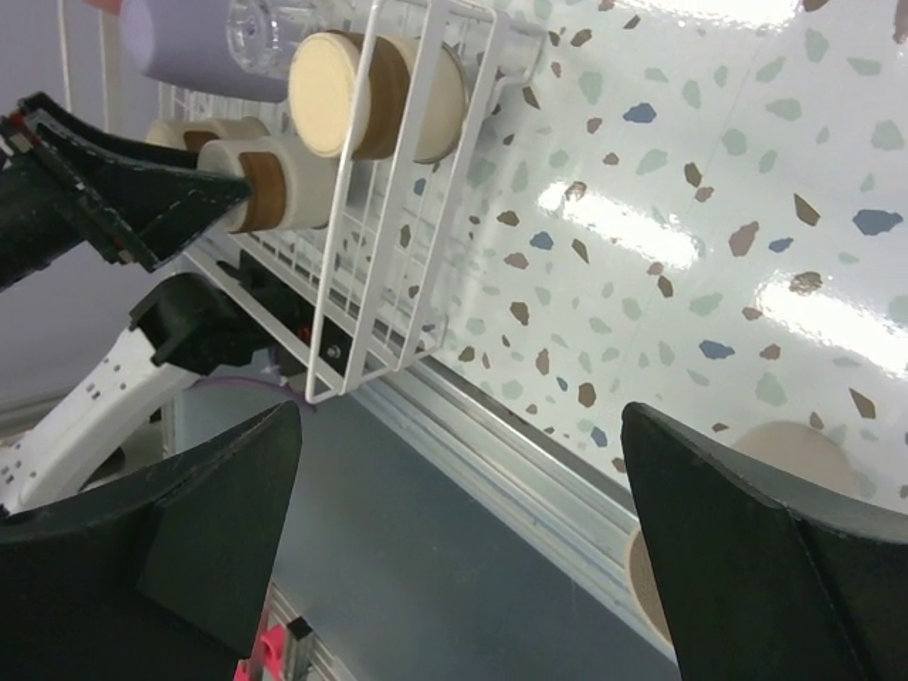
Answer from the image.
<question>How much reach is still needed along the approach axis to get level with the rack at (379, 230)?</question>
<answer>18.7 centimeters.</answer>
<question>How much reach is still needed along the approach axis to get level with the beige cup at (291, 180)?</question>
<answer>27.8 centimeters.</answer>
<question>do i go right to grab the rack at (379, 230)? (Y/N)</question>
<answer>N.</answer>
